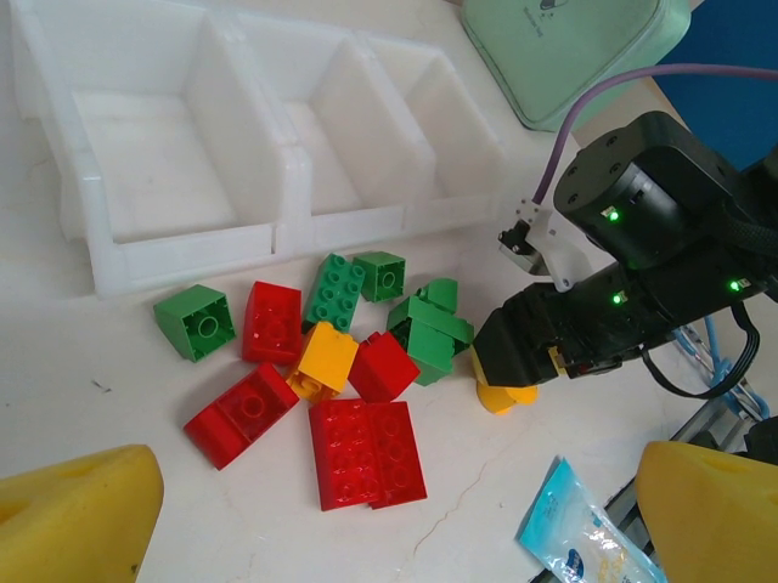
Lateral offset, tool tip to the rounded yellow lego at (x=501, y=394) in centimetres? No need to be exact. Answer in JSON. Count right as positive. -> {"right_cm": 8}
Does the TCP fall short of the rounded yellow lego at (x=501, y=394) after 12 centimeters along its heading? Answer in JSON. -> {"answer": true}
